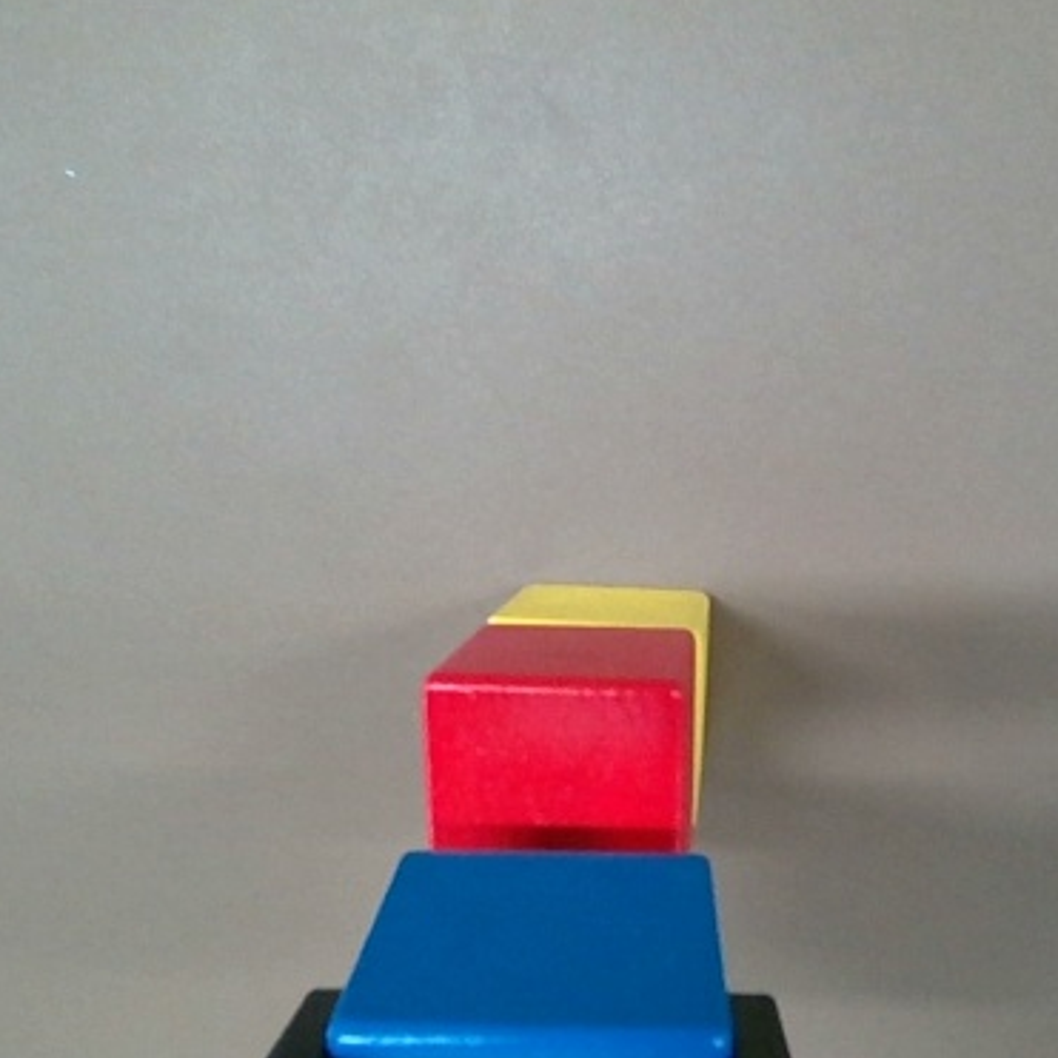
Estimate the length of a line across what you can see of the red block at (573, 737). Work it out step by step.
Real size ~ 4.9 cm
Endpoints: (425, 736), (690, 739)
Size in pixels = sqrt((690 - 425)**2 + (739 - 736)**2) = 265 px
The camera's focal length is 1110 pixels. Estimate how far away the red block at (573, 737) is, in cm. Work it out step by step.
Distance from the camera = focal length * real size / size in pixels = 1110 * 4.9 / 265 = 20.5 cm
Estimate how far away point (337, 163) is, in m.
0.28
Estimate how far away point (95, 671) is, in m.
0.32
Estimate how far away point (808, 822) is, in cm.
30.5
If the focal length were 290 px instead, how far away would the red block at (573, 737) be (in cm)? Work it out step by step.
Distance from the camera = focal length * real size / size in pixels = 290 * 4.9 / 265 = 5.4 cm
